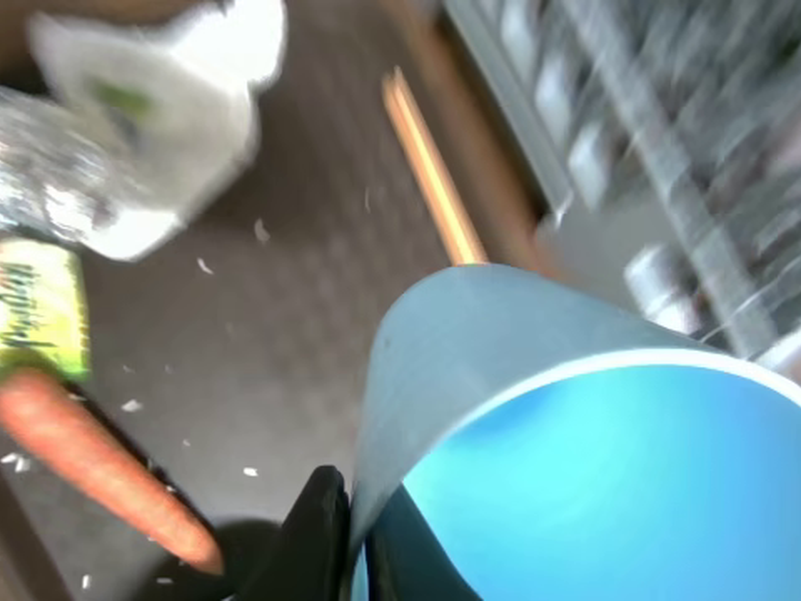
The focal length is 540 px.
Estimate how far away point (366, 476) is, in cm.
8.5
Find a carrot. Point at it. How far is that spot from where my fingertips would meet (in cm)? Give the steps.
Where the fingertips would meet: at (349, 492), depth ≈ 9.5 cm
Carrot: at (44, 419), depth ≈ 23.2 cm
Ahead = object depth - fingertip depth = 23.2 - 9.5 = 13.7 cm
Right of the fingertips ≈ -13.3 cm
Down from the fingertips ≈ 1.8 cm
Distance = √(ahead² + right² + down²) = √(13.7² + (-13.3)² + 1.8²) = 19.2 cm
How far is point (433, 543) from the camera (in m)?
0.066
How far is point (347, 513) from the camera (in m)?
0.085
